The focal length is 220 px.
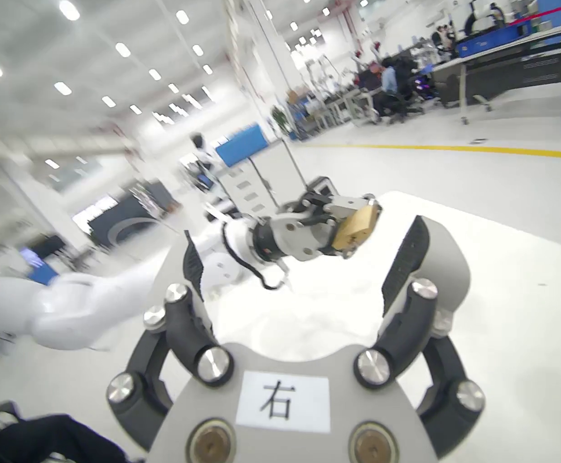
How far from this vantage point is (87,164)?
5.765 meters

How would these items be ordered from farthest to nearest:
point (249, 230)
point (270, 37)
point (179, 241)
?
point (270, 37)
point (249, 230)
point (179, 241)

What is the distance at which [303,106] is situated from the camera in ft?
19.243

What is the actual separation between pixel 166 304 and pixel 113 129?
8.248 meters

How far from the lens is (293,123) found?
6.185m

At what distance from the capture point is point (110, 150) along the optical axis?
6014 millimetres

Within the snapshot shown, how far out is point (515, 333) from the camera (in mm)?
245

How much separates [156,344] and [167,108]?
778.0 cm

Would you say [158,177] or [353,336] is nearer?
[353,336]

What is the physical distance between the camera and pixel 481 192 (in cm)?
154.5

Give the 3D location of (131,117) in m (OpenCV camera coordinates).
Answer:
(-4.392, -3.349, 6.065)

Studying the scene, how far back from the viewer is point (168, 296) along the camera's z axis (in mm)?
97

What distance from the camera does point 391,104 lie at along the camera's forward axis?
4.092 metres

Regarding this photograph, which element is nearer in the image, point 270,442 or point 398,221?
point 270,442

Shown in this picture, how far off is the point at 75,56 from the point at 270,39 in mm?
4126

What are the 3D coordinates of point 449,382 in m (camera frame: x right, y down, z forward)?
(0.057, 0.051, 0.071)

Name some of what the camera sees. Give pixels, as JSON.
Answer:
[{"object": "brass padlock", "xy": [355, 232]}]
